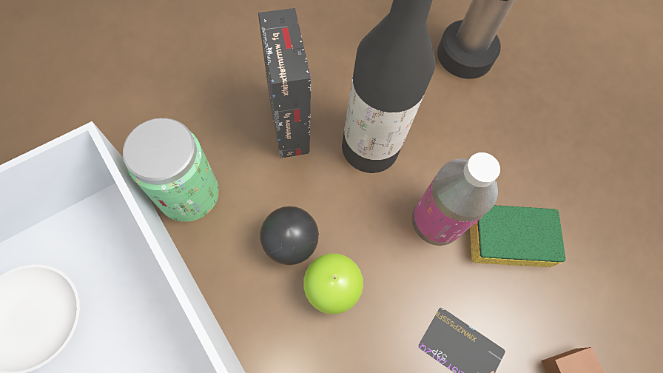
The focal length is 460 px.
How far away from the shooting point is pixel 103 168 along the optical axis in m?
0.529

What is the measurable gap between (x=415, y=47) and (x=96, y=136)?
32.3 centimetres

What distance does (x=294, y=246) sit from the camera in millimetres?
492

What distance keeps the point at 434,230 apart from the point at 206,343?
0.272m

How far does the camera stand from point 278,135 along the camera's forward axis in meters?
0.538

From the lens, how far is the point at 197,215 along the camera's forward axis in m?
0.543

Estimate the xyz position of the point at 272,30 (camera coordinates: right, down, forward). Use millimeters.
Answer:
(-59, -157, 463)

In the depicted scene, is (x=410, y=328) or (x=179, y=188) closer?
(x=179, y=188)

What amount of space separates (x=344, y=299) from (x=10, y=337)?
361 mm

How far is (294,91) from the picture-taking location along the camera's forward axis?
0.460 meters

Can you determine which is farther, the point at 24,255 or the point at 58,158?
the point at 24,255

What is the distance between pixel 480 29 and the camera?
1.923ft

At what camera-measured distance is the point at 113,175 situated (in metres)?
0.447

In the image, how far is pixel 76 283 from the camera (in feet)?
1.708

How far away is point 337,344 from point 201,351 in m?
0.149

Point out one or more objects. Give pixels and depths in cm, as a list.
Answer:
- sponge (518, 237): 53.5 cm
- box (287, 80): 44.2 cm
- bowl (35, 316): 50.1 cm
- jar (171, 169): 44.3 cm

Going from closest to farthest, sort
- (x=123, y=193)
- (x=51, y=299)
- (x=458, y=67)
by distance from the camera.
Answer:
(x=123, y=193)
(x=51, y=299)
(x=458, y=67)

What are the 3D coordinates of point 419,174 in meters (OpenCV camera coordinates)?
(0.115, -0.016, 0.597)
